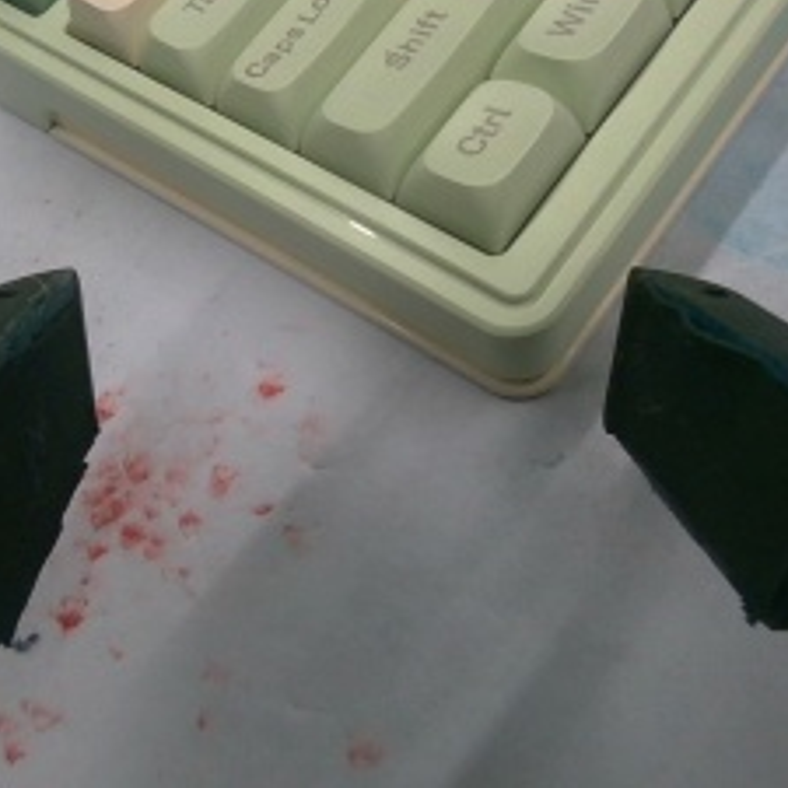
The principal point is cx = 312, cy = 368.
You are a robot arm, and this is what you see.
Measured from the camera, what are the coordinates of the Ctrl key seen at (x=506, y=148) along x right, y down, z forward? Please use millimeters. (26, -30, 102)
